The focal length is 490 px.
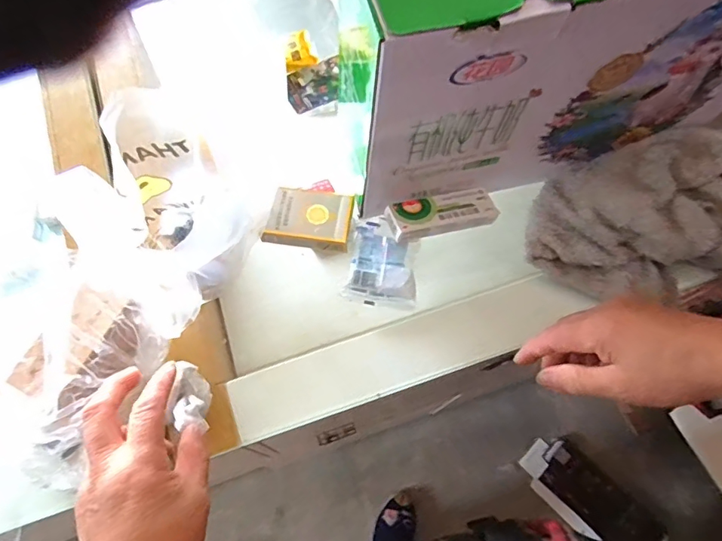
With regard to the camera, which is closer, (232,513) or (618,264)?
(618,264)

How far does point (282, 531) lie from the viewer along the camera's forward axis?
115.4 centimetres

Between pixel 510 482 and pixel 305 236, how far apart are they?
1075mm

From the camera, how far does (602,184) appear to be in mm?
485

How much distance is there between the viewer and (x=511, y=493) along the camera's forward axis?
1.273m

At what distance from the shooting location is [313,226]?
475 mm

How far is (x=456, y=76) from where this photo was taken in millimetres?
354

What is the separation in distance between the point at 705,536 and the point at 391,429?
2.459 feet

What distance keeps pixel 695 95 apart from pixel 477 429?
1.018m

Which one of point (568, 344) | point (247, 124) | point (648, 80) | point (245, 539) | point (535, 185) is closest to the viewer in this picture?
point (568, 344)

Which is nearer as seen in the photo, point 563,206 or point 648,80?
point 648,80

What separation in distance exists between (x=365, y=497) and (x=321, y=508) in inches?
4.69

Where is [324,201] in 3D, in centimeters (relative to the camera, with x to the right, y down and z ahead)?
(-3.8, -6.9, 48.9)

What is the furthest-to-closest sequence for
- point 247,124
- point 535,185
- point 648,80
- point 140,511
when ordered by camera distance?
point 247,124
point 535,185
point 648,80
point 140,511

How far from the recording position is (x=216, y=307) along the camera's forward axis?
565mm

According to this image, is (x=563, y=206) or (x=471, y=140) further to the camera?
(x=563, y=206)

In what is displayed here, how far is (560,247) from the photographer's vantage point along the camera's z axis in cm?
48.2

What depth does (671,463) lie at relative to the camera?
1228 mm

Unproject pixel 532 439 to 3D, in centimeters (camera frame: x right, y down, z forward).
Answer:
(43.4, 43.4, 130.3)

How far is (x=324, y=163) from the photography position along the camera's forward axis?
69.2 cm

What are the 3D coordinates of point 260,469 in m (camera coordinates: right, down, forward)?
(-0.251, 0.493, 1.189)

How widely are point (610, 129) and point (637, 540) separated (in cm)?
112.2

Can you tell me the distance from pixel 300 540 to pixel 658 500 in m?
0.865
